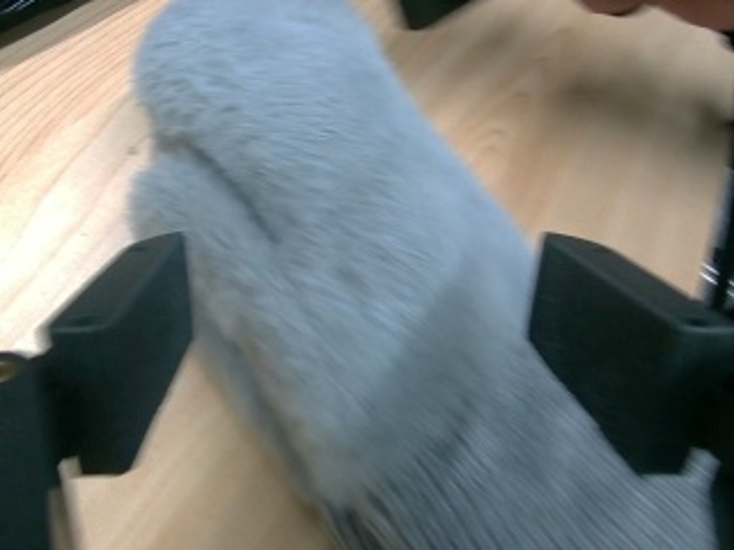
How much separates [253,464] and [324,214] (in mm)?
80

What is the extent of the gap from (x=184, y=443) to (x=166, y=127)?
96 millimetres

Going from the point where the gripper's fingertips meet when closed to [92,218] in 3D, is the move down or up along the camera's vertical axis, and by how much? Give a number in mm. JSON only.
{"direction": "up", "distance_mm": 22}

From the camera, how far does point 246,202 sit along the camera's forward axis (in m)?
0.14

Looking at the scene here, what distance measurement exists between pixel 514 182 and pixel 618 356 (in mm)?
171

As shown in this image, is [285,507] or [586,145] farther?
[586,145]

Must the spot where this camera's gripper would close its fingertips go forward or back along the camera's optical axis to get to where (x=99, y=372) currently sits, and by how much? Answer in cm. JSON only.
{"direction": "back", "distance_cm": 4.8}

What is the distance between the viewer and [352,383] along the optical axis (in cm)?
12.0

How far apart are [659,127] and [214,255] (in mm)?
282

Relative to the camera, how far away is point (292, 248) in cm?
13.1

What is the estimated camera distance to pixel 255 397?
152 millimetres

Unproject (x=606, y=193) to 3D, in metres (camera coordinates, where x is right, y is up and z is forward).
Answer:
(0.119, 0.041, 0.258)

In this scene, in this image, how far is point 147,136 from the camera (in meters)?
0.19

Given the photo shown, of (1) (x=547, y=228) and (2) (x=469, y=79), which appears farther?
(2) (x=469, y=79)

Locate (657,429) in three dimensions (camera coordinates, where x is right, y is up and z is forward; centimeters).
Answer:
(4.3, -2.3, 7.8)

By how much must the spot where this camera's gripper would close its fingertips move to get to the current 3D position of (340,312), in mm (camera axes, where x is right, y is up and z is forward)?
(-8, -7, 13)

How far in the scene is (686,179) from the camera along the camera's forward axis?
0.927 feet

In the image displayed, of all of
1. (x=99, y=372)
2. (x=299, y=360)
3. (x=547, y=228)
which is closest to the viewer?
(x=99, y=372)

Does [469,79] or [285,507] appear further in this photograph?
[469,79]

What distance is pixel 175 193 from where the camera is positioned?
135 millimetres

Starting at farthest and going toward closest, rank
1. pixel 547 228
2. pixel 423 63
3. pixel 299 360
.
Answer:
pixel 423 63 → pixel 547 228 → pixel 299 360

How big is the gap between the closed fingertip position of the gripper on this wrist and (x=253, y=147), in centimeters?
5.7

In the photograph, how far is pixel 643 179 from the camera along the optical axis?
272mm

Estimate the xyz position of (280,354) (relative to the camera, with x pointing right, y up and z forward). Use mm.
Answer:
(-21, -19, 119)

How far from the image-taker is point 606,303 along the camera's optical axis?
87 mm

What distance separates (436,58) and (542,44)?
81 millimetres

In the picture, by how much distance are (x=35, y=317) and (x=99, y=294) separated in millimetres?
101
